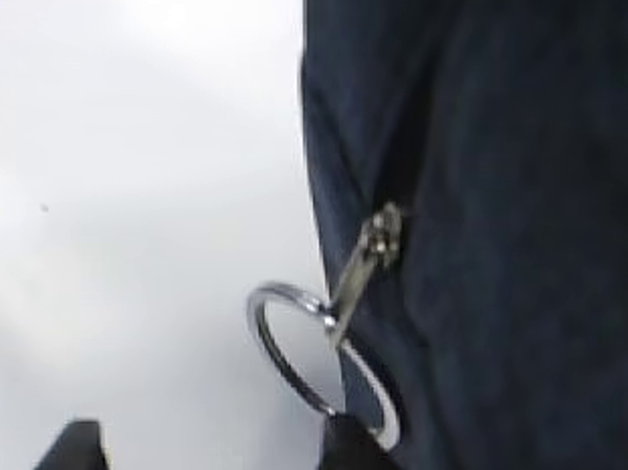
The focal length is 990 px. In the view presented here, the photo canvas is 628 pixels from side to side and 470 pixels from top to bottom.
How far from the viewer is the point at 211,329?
226 mm

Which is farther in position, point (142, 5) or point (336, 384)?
point (142, 5)

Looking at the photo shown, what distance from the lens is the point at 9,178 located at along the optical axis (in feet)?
0.832

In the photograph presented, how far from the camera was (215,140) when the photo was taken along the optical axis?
260 mm

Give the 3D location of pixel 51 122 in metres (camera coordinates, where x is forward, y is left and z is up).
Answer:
(0.265, 0.071, 0.031)

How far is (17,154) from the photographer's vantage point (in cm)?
25.9

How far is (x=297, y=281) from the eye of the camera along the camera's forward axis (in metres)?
0.234

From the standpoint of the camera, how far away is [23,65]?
278mm

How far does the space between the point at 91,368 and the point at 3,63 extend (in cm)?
10.5

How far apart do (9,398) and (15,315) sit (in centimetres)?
2.2

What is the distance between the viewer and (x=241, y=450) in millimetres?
209

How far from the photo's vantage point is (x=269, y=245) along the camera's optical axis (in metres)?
0.240

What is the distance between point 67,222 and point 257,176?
49 millimetres

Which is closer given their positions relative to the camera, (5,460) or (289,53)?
(5,460)

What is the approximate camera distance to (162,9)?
0.290 metres

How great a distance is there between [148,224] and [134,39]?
6.7 centimetres

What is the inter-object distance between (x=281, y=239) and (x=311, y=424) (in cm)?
5.0

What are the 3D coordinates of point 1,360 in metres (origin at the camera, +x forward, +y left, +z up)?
(0.222, 0.072, -0.029)

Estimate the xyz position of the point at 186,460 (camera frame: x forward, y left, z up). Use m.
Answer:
(0.208, 0.027, -0.048)

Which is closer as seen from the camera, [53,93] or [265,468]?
[265,468]

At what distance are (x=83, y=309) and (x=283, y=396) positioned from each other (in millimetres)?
53
